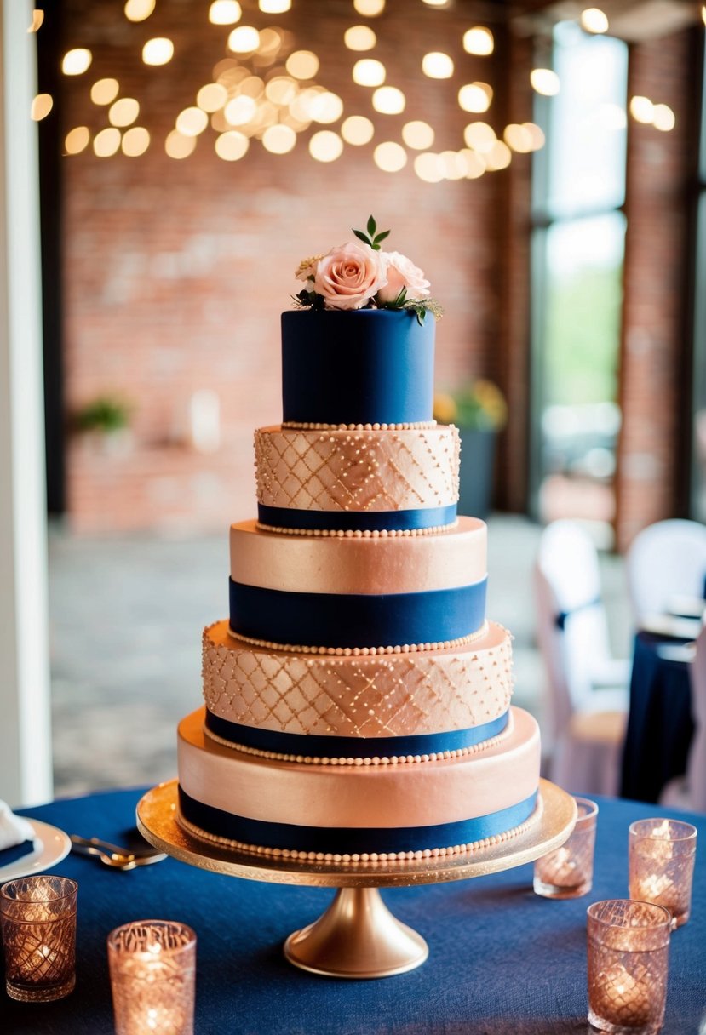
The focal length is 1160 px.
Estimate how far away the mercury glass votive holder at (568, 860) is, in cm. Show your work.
Endpoints: (574, 798), (566, 899)
True span ~ 15.6 cm
Apparent span = sqrt((574 - 566)**2 + (899 - 798)**2) = 101 px
Depth = focal length * true span / apparent span = 1160 * 15.6 / 101 = 179.2 cm
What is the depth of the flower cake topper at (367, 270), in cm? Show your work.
Endpoints: (295, 304), (436, 304)
True span ~ 19.3 cm
Apparent span = 436 - 295 = 141 px
Depth = focal length * true span / apparent span = 1160 * 19.3 / 141 = 158.8 cm
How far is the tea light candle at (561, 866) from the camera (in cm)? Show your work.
Endpoints: (561, 847), (561, 886)
True span ~ 6.0 cm
Apparent span = 886 - 847 = 39 px
Depth = focal length * true span / apparent span = 1160 * 6.0 / 39 = 178.5 cm
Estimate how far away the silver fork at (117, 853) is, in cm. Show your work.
Endpoints: (70, 842), (164, 858)
True span ~ 15.6 cm
Apparent span = sqrt((164 - 70)**2 + (858 - 842)**2) = 95 px
Depth = focal length * true span / apparent span = 1160 * 15.6 / 95 = 190.5 cm
